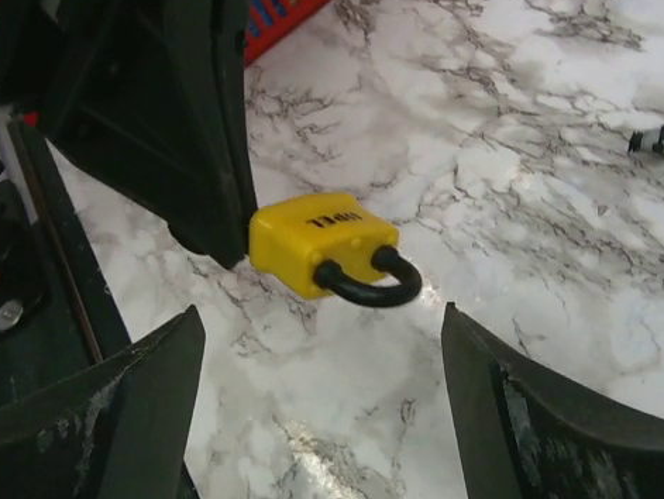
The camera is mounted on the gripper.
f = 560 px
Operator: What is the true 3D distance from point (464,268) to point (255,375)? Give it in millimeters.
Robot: It's about 141 mm.
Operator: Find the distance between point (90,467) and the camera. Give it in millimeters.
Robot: That's 83 mm.
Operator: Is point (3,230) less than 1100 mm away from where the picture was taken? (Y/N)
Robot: Y
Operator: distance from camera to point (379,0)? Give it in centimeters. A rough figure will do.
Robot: I'd estimate 47 cm.
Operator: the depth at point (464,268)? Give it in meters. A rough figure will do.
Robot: It's about 0.31 m away.
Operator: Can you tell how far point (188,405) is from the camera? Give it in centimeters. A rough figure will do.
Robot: The depth is 13 cm.
